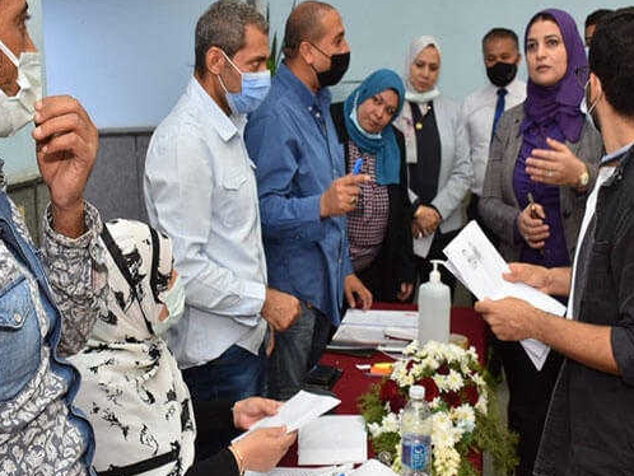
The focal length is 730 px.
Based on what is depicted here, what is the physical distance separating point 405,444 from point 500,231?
145 centimetres

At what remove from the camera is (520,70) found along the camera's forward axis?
15.7 feet

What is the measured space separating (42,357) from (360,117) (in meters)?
2.49

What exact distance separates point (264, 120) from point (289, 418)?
1.33m

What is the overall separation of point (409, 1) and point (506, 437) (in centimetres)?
386

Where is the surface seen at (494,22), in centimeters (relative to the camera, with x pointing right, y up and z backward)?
(117, 143, -491)

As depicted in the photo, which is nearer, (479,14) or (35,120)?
(35,120)

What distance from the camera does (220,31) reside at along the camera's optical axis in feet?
7.59

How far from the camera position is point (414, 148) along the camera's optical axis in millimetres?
4087

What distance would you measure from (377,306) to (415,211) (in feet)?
3.40

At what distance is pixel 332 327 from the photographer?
3.01 m

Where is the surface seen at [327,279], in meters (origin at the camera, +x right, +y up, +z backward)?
(0.04, -0.16, -2.80)

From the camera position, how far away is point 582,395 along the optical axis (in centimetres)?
165

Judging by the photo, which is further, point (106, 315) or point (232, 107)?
point (232, 107)

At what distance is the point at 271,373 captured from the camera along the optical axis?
2760 millimetres

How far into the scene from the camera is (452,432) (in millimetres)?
1578

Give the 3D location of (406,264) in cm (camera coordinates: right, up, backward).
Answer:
(42, -12, -345)

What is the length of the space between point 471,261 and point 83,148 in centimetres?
116

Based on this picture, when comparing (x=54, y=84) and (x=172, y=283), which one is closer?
(x=172, y=283)

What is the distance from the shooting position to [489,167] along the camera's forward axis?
2914 millimetres

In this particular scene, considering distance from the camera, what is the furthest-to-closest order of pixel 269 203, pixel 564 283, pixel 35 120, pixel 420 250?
pixel 420 250 > pixel 269 203 > pixel 564 283 > pixel 35 120

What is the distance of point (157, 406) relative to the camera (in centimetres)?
154

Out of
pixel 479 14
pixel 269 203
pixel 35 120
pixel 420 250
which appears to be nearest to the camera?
pixel 35 120
